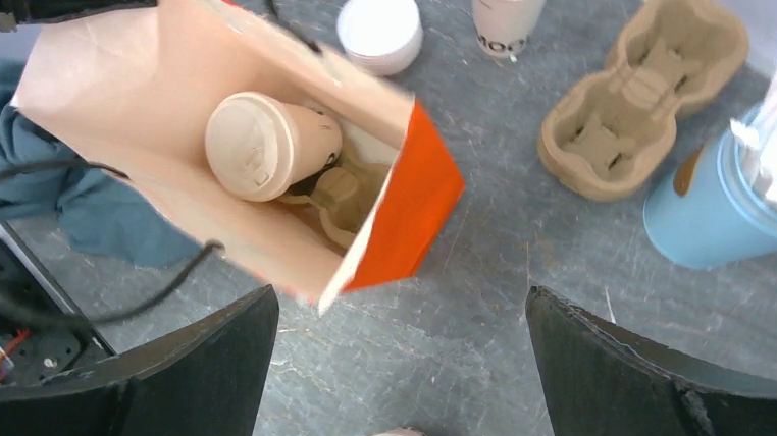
<question>Fingertips: closer than 16 cm to the bag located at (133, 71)?</question>
<answer>no</answer>
<question>How far ahead of the fingertips, along the approach axis, is the blue container located at (715, 226)? No need to be exact. Reply in plain English.</question>
<answer>For the fingertips to be even with the blue container located at (715, 226), the arm must advance 15 cm.</answer>
<question>how far left-right is the blue container located at (715, 226) relative to the hand
No need to be exact. Reply in plain English.</question>
<answer>Relative to the jaws, the side-to-side position of the blue container located at (715, 226) is 25 cm to the right.</answer>
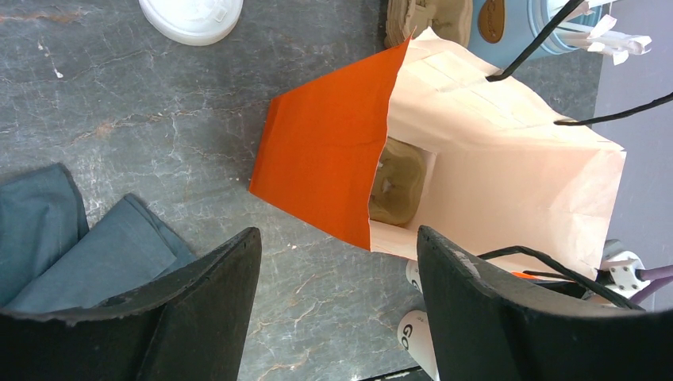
<question>Fingertips: closer than 40 cm to the bag located at (524, 174)?</question>
<answer>yes</answer>
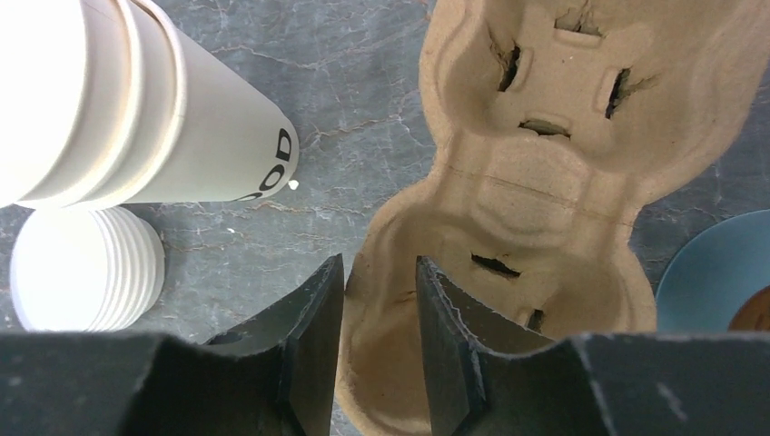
<question>Fingertips: closer than 30 cm to the cardboard carrier?</question>
<answer>yes</answer>
